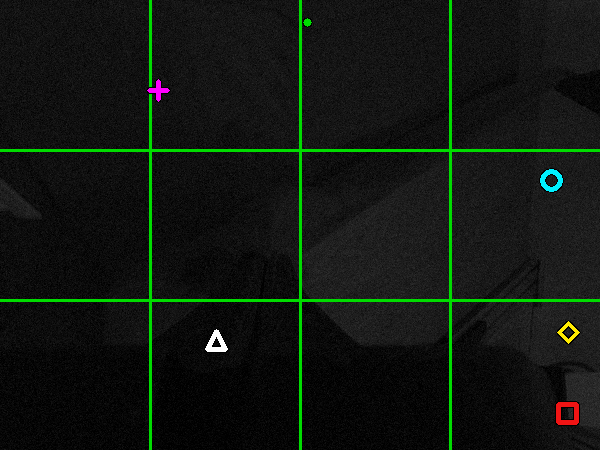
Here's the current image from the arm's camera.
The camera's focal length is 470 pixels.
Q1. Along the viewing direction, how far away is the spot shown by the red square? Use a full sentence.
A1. The distance from the camera to the spot shown by the red square is 520 mm.

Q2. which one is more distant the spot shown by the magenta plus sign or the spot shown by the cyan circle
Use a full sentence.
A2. In terms of distance to the camera, between the spot shown by the magenta plus sign and the spot shown by the cyan circle the larger belongs to the spot shown by the cyan circle.

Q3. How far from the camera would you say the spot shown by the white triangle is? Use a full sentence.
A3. The estimated depth of the spot shown by the white triangle from the camera is 79 mm.

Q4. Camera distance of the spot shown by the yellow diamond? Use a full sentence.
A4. Looking through the camera, the spot shown by the yellow diamond is about 833 mm away.

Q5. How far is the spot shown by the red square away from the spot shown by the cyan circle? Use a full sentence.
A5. The spot shown by the red square and the spot shown by the cyan circle sit about 373 mm from each other.

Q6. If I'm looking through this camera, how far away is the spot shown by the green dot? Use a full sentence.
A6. The distance between the lens and the spot shown by the green dot is 330 mm.

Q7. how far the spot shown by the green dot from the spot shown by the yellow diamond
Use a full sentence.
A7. The real-world distance between the spot shown by the green dot and the spot shown by the yellow diamond is approximately 763 mm.

